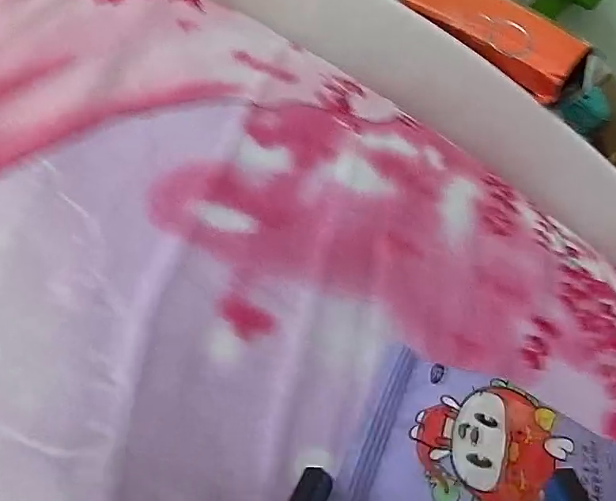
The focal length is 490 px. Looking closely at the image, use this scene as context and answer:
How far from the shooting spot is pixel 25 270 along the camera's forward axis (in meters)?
0.12

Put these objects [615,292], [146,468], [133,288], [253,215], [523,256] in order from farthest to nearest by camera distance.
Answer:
[615,292], [523,256], [253,215], [133,288], [146,468]

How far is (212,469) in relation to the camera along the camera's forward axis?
4.34 inches

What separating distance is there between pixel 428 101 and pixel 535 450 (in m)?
0.21

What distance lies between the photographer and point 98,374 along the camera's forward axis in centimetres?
11.3

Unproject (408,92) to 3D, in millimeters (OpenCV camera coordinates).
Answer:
(53, -92, 267)

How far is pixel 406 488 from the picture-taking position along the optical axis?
0.366ft

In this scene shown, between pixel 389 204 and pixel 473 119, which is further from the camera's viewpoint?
pixel 473 119

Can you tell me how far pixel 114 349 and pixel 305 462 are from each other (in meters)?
0.06

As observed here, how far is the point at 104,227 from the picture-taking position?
0.14 meters

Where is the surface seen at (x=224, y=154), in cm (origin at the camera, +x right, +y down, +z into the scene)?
(-3.1, -3.5, 17.3)

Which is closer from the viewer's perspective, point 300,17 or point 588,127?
point 300,17

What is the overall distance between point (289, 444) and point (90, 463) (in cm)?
5.3

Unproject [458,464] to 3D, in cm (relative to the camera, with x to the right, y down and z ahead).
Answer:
(3.8, 5.6, 11.5)

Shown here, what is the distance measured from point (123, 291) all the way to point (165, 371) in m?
0.03

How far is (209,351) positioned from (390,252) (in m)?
0.08

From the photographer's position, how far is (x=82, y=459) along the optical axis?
99 mm

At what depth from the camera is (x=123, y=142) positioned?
15.9cm

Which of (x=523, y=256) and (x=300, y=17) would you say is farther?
(x=300, y=17)

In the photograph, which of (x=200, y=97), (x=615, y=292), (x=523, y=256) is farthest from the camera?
(x=615, y=292)

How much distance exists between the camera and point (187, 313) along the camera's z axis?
5.21 inches

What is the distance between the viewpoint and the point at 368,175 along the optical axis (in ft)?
0.65

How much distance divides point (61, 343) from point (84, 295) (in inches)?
0.59
